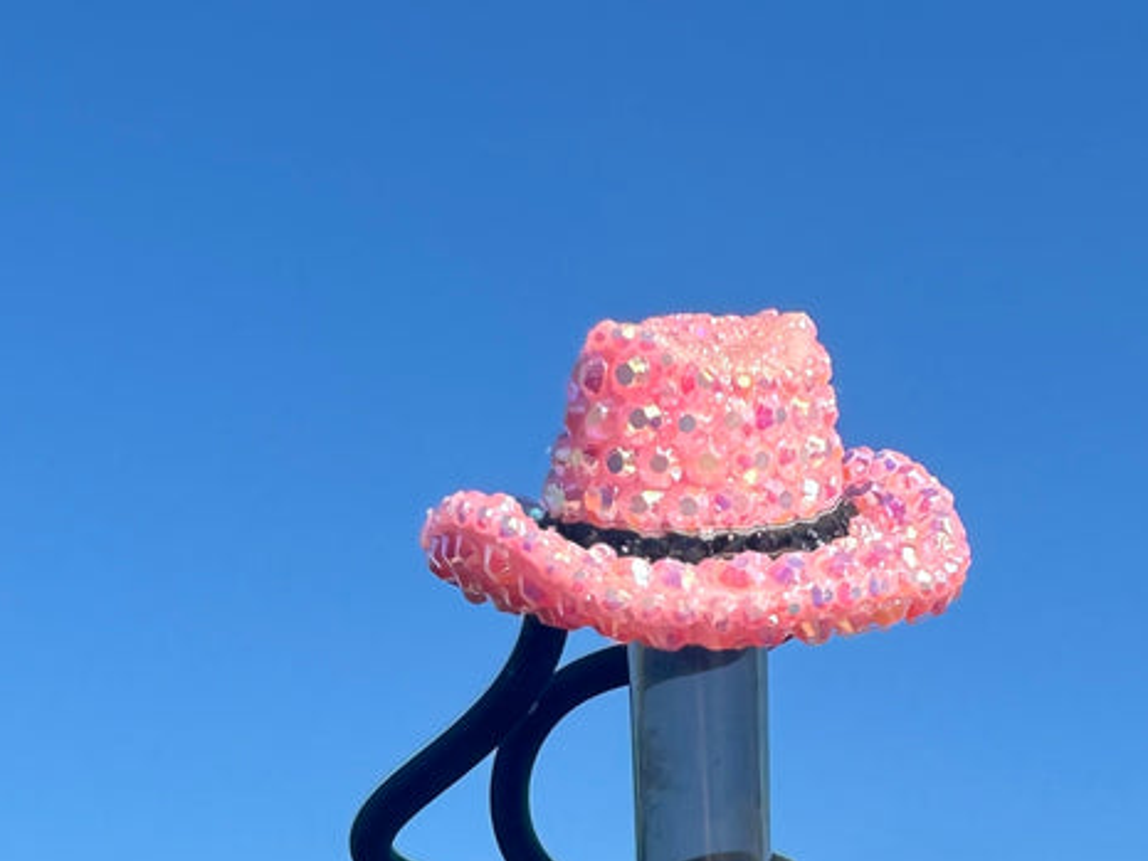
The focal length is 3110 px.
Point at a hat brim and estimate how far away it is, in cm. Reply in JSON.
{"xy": [719, 590], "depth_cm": 22.0}
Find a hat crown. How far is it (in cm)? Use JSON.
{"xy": [697, 425], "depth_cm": 22.5}
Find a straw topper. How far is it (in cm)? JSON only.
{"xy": [667, 573], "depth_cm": 21.9}
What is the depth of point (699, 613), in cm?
21.8
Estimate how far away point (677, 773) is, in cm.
23.6
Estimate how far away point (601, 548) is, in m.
0.223
